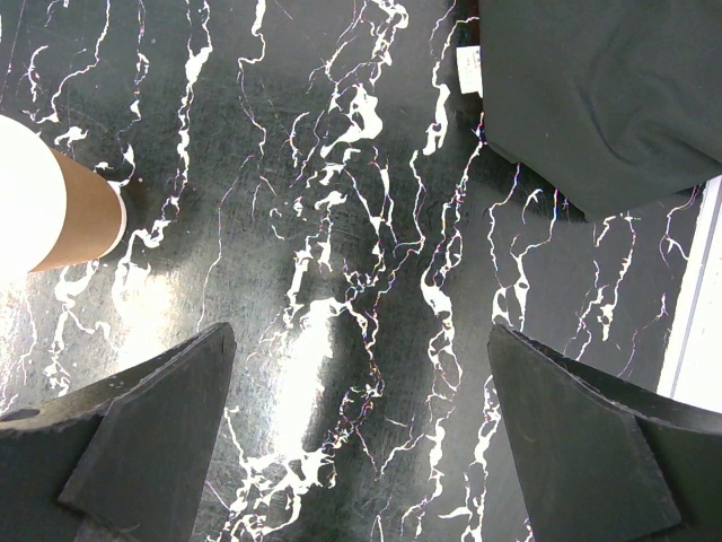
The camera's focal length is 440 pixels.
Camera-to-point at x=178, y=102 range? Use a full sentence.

The z-distance from the camera to the point at x=178, y=102 is 31.3 centimetres.

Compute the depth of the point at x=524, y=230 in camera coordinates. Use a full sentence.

The point at x=524, y=230 lies at roughly 32.2 centimetres from the camera.

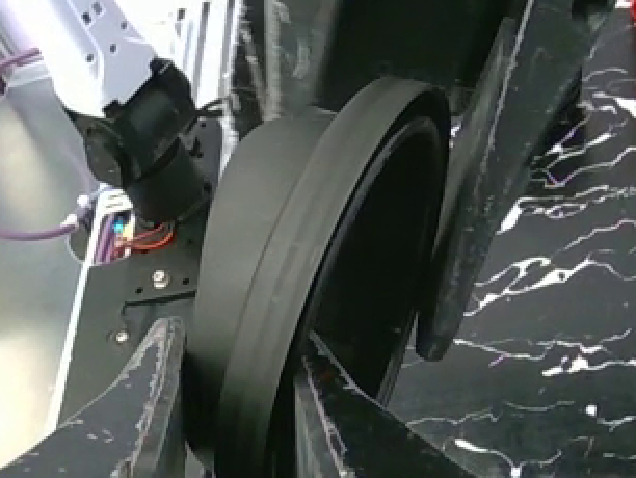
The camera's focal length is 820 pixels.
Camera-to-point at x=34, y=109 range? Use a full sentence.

The z-distance from the camera to the point at x=34, y=109 is 86.4 centimetres.

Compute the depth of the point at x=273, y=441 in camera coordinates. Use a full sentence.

The point at x=273, y=441 lies at roughly 11.7 centimetres from the camera.

